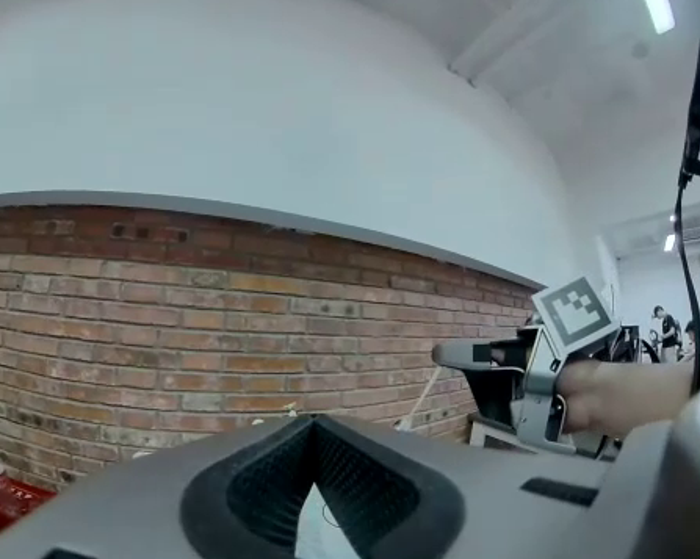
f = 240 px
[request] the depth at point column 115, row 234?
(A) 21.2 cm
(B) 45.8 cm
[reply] B
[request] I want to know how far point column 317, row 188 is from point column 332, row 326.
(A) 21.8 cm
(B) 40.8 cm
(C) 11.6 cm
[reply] B
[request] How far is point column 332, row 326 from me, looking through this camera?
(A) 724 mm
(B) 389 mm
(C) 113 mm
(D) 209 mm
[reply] A
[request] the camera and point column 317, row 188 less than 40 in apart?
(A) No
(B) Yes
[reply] B
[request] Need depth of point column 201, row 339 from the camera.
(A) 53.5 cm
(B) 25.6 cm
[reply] A
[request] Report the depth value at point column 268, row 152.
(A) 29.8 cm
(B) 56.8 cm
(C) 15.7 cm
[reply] B
